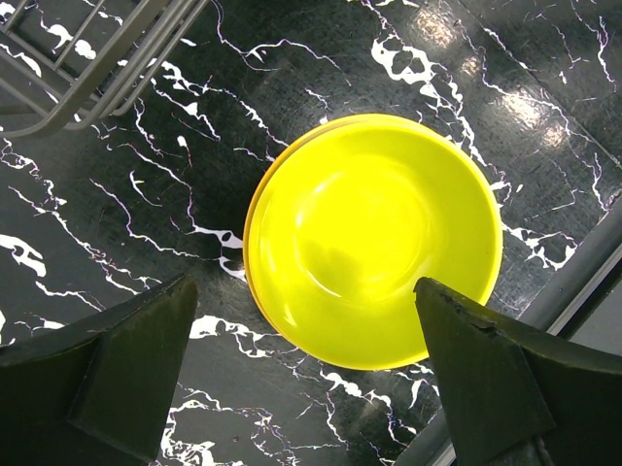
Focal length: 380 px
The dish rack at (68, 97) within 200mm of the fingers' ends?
yes
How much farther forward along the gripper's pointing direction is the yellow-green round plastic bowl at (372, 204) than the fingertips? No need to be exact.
roughly 66mm
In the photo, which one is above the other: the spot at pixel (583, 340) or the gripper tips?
the gripper tips
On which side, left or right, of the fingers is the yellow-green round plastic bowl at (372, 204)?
right
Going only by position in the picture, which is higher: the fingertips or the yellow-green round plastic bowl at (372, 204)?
the yellow-green round plastic bowl at (372, 204)
